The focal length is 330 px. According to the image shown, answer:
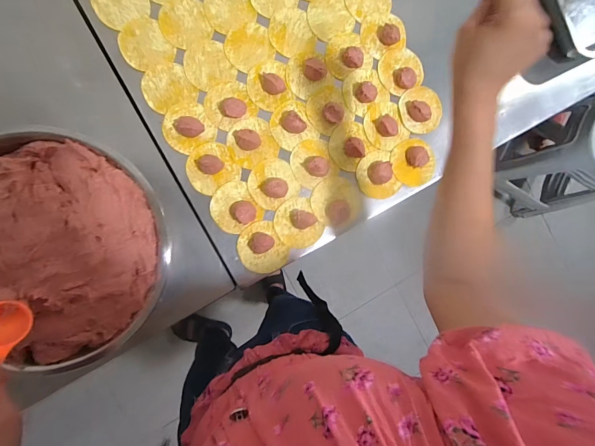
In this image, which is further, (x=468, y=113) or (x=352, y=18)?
(x=352, y=18)

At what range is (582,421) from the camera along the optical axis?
0.191 meters

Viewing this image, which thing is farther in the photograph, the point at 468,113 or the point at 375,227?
the point at 375,227

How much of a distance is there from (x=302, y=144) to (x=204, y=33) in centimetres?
23.4

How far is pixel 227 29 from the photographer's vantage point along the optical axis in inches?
21.07

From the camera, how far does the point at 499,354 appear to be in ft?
0.818

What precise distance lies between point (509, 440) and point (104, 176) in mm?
442

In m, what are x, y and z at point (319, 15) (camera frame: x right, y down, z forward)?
(0.037, -0.355, 0.563)

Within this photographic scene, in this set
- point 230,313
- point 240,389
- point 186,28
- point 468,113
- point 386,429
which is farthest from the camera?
point 230,313

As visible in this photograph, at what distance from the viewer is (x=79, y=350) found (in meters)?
0.403

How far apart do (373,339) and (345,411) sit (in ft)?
4.136

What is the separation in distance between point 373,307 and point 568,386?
1.225 m

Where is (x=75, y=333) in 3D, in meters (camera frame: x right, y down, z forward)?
(-0.259, 0.129, 0.385)

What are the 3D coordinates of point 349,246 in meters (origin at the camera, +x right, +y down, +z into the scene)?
(0.223, 0.099, 1.405)

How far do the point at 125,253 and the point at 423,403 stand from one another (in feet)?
1.122

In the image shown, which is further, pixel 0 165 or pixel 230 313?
pixel 230 313

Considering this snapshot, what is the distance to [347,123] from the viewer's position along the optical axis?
566mm

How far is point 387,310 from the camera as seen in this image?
1.384 meters

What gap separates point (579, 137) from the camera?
3.476ft

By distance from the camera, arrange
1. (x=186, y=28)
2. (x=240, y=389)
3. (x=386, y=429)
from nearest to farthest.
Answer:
(x=386, y=429)
(x=240, y=389)
(x=186, y=28)

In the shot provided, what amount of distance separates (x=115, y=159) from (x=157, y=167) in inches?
4.98

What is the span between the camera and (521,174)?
49.77 inches

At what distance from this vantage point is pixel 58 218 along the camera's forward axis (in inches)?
14.12
